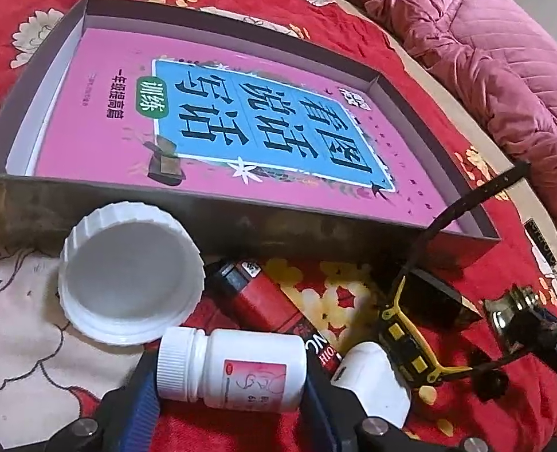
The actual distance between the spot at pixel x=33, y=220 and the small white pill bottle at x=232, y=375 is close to 0.089 m.
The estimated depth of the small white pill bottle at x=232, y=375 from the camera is 0.096 m.
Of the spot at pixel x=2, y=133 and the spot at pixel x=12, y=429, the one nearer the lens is the spot at pixel x=12, y=429.
